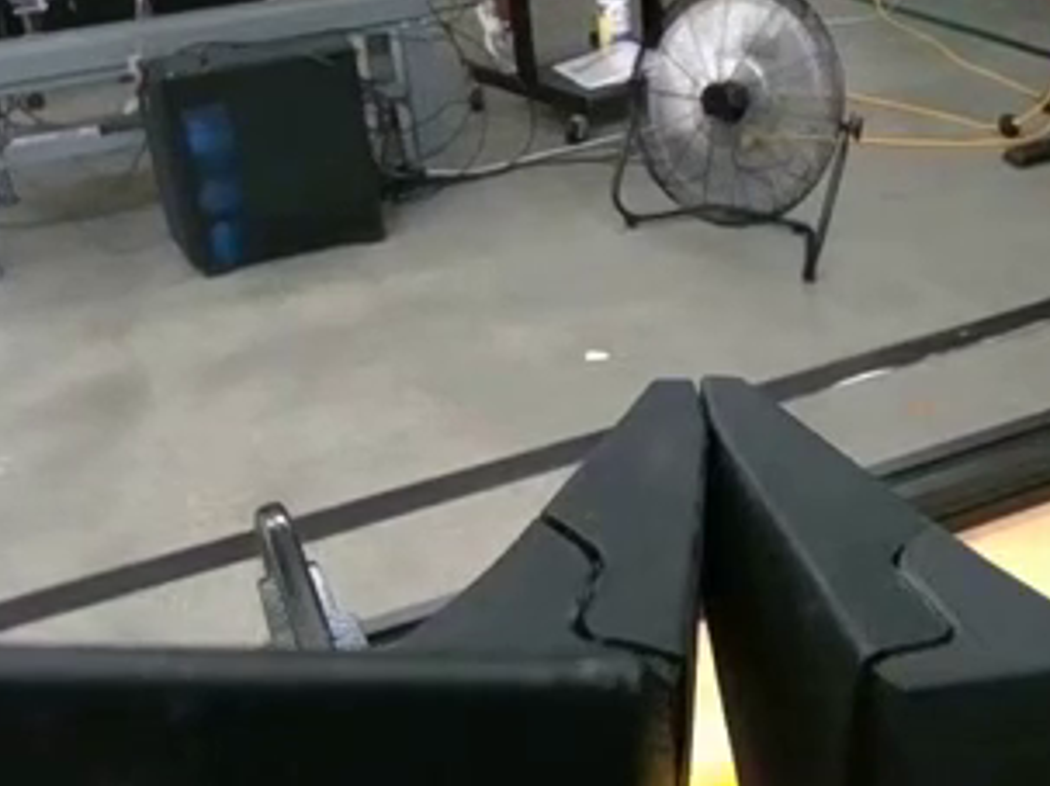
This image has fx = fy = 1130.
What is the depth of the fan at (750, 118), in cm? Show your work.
Real size: about 49.1 cm
Edge pixels: (631, 84), (847, 147)
Apparent size = sqrt((847 - 631)^2 + (147 - 84)^2) = 225 px
Distance from the camera = focal length * real size / apparent size = 1130 * 49.1 / 225 = 246.6 cm
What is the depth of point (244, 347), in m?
2.230
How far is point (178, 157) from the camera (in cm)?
240.1
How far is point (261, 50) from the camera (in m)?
2.462
